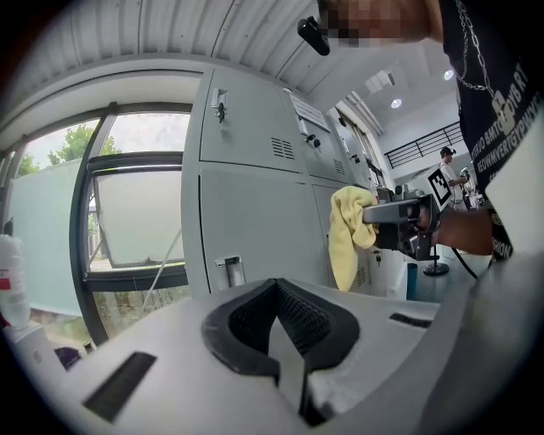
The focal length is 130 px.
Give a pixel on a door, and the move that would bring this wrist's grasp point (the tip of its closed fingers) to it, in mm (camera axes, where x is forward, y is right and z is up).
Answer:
[254, 229], offset (122, -41, 29)

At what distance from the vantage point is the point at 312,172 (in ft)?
1.230

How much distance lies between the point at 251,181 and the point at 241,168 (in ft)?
0.116

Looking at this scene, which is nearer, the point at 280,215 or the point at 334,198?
the point at 334,198

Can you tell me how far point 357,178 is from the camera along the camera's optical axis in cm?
54.5

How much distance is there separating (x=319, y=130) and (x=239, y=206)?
50.5 cm

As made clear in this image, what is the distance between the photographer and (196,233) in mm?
191

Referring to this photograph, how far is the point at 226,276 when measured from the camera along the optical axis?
0.592 ft

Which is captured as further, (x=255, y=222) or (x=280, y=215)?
(x=280, y=215)

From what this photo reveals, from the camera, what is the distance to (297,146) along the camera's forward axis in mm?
370

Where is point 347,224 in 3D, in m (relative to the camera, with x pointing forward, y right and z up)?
(0.186, 0.118, -0.013)

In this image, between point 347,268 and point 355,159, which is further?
point 355,159

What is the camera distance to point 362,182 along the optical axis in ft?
1.921

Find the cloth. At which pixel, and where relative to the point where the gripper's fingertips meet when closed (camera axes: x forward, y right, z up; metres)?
[348, 234], offset (0.076, 0.113, 0.025)

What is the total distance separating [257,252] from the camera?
0.223 meters

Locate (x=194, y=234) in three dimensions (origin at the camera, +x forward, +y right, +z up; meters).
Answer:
(0.189, -0.127, -0.029)

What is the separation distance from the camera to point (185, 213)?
188 mm

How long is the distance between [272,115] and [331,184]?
29.8 cm

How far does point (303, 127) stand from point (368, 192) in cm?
37.6
